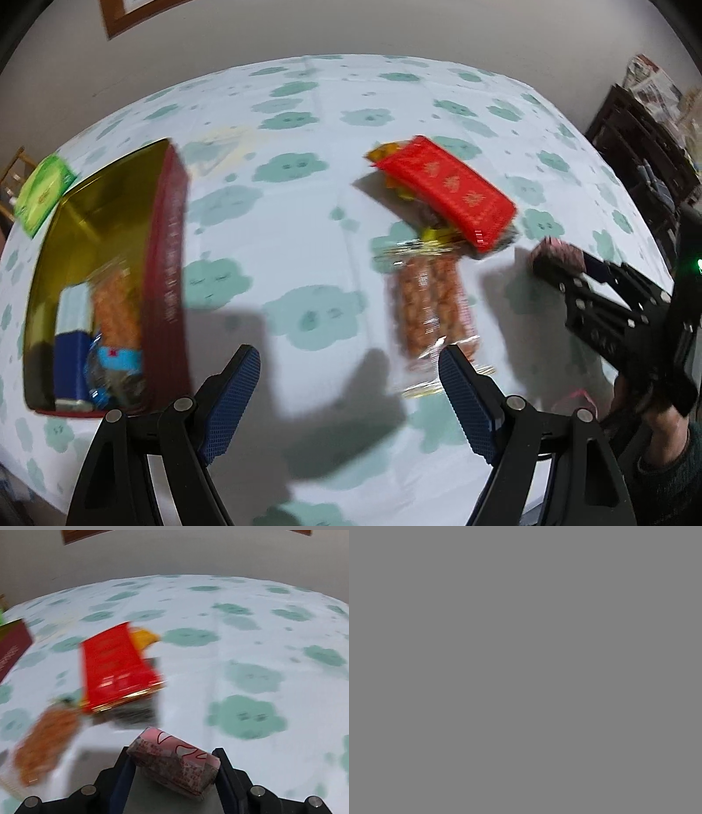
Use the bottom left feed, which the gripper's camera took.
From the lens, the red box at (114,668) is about 152 mm away.
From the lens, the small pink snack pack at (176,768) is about 90 mm away.
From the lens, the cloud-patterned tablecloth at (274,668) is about 199 mm away.
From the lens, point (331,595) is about 932 mm away.
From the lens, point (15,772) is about 120 mm away.
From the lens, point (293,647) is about 228 mm away.
